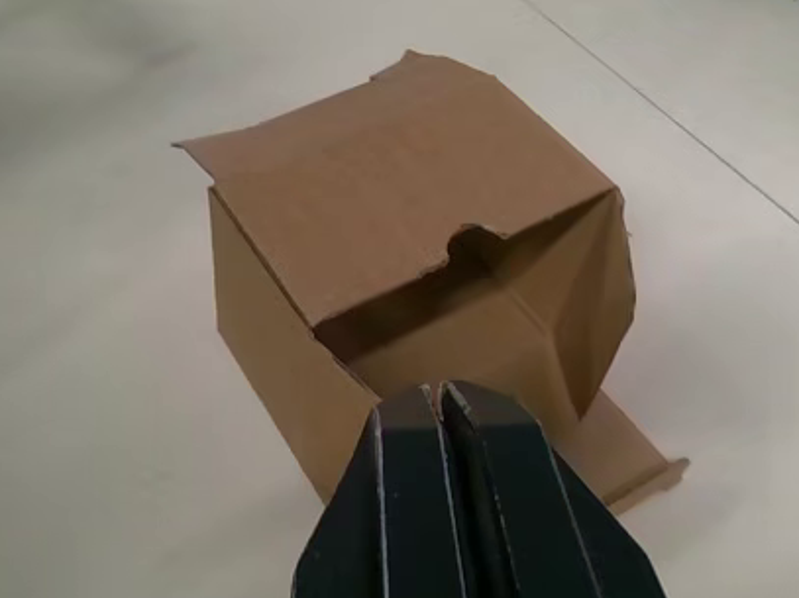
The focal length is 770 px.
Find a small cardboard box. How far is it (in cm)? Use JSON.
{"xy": [409, 230], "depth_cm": 20.8}
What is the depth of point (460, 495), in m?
0.073
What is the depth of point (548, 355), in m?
0.252
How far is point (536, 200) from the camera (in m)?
0.214
